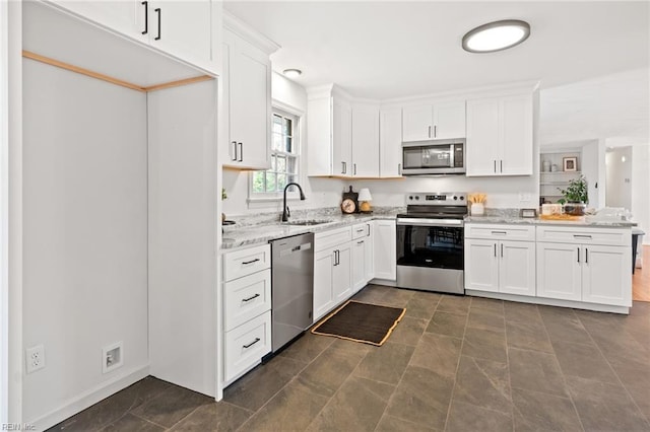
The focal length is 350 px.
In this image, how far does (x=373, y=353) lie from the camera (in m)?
2.56

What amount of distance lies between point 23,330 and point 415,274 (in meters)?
3.58

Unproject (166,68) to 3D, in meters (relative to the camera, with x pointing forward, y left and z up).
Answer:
(1.84, 0.83, 0.77)

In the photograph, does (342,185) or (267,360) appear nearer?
(267,360)

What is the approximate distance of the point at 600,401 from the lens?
196 centimetres

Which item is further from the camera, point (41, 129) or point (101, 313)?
point (101, 313)

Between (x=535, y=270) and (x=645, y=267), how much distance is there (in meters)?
3.56

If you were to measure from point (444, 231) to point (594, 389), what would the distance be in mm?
2145

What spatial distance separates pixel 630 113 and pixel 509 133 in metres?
3.12

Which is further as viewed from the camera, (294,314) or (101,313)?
(294,314)

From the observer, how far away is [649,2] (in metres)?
2.33

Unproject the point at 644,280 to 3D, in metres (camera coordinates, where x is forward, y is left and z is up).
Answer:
(4.74, -4.30, -0.87)

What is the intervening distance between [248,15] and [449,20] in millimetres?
1434

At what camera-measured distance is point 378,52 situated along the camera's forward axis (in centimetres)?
311

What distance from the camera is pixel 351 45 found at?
9.68ft

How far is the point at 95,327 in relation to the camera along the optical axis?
1942 mm

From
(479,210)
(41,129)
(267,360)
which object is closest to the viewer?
(41,129)

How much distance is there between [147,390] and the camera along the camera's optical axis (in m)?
2.05

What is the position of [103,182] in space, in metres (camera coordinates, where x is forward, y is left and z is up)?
(1.96, 1.23, 0.19)

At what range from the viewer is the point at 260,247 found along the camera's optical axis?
2.27 meters

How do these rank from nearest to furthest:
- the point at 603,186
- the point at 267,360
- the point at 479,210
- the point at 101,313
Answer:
the point at 101,313 → the point at 267,360 → the point at 479,210 → the point at 603,186

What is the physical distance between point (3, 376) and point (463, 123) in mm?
4471

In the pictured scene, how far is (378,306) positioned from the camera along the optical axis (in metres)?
3.58
